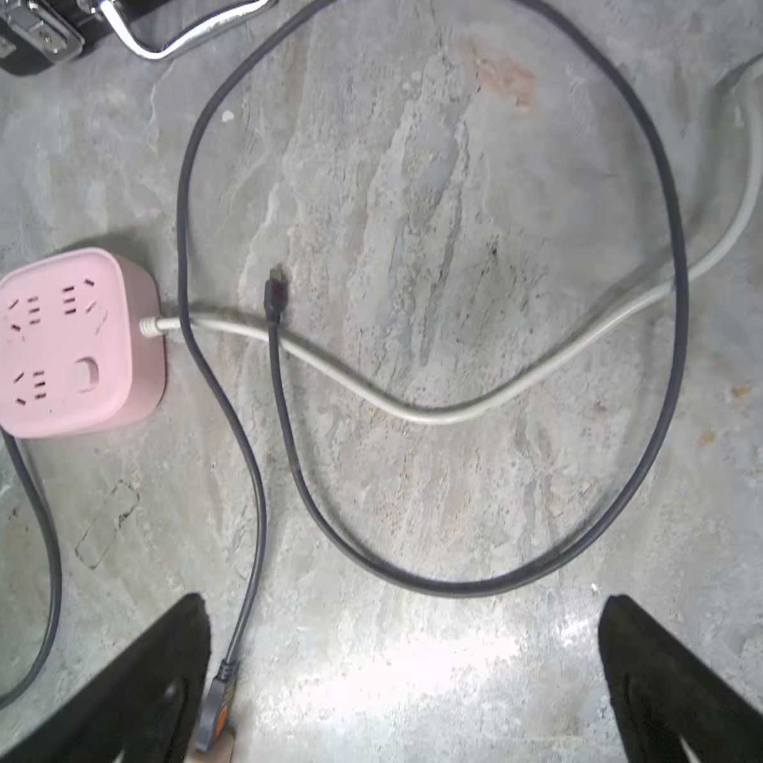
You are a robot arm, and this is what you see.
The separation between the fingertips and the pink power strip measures 24.5 cm.
